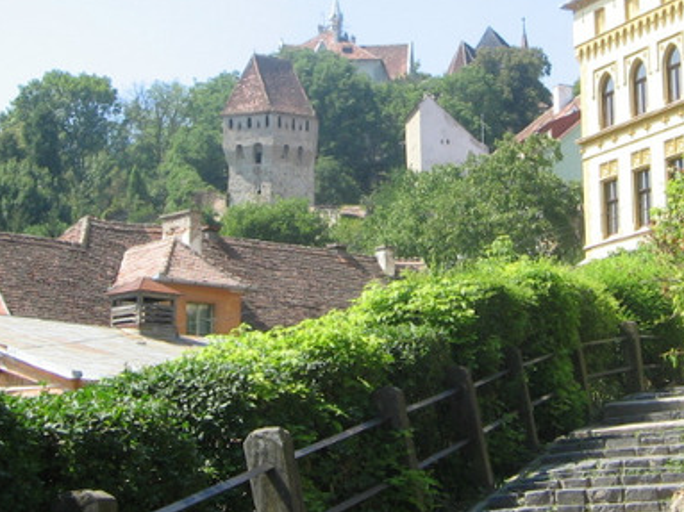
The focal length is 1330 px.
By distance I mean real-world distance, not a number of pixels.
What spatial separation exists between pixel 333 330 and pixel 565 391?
6.09 meters

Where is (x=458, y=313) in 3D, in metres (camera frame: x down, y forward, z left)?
(0.61, 14.19, -1.24)

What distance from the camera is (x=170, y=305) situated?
3391cm

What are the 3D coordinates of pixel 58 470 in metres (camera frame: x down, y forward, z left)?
(1.12, 7.12, 1.48)

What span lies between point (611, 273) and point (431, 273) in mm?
5062

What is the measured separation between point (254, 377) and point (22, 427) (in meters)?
3.09

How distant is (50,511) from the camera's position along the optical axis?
6730mm

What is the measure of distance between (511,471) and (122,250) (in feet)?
87.5

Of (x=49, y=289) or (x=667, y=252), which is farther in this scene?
(x=49, y=289)

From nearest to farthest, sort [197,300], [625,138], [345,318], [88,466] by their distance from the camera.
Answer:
[88,466], [345,318], [197,300], [625,138]

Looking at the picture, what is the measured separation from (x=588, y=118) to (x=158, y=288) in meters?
26.4

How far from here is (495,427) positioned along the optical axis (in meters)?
14.5

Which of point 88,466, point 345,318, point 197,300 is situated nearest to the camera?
point 88,466

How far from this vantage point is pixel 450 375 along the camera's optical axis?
13486 mm

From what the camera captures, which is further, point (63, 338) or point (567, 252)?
point (567, 252)

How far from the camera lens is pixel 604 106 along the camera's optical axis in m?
54.0

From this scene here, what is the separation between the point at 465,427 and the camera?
13532 millimetres

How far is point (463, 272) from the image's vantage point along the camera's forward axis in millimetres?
16917

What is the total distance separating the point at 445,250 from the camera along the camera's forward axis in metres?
62.8

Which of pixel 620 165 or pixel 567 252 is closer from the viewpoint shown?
pixel 620 165

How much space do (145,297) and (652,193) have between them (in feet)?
79.1

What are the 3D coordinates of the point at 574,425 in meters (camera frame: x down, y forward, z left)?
(2.16, 16.82, -2.95)

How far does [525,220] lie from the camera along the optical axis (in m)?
61.1
